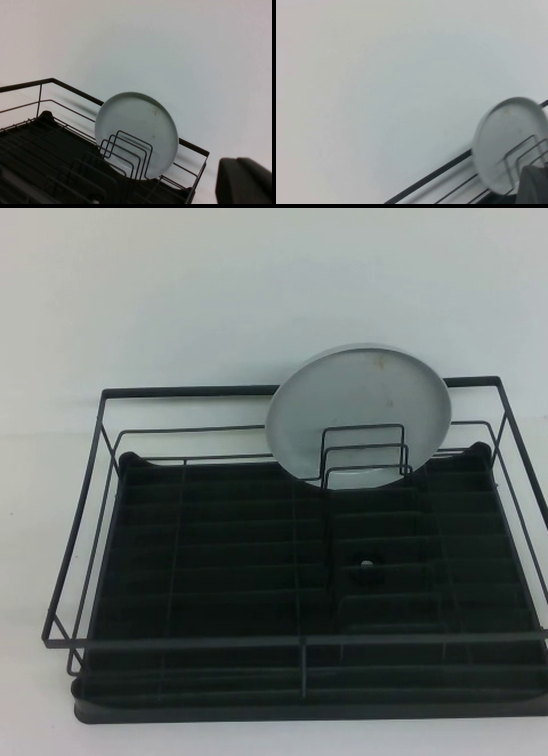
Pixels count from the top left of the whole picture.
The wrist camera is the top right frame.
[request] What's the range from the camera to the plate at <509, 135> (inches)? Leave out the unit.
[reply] 21.9
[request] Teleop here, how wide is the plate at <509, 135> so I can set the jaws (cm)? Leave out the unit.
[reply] 17.5
